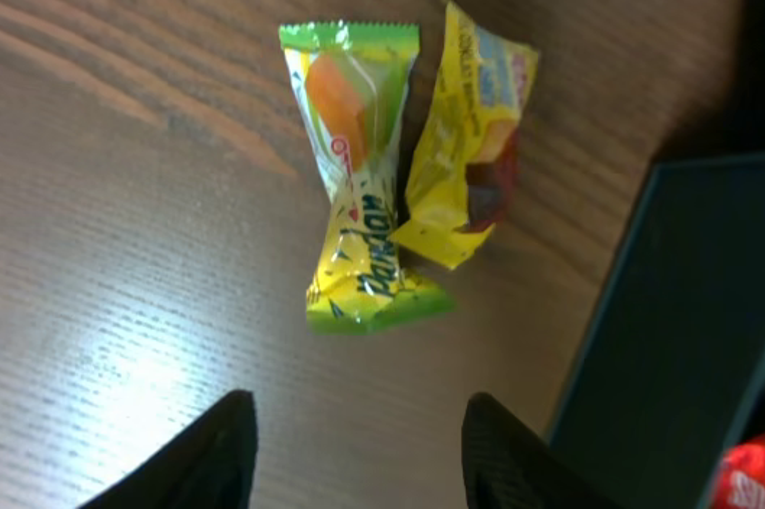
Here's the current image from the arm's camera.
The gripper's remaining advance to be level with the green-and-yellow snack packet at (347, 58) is 129 mm.
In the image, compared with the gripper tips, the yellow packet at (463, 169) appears higher.
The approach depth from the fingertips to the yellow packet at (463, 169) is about 108 mm.
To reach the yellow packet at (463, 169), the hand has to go right.
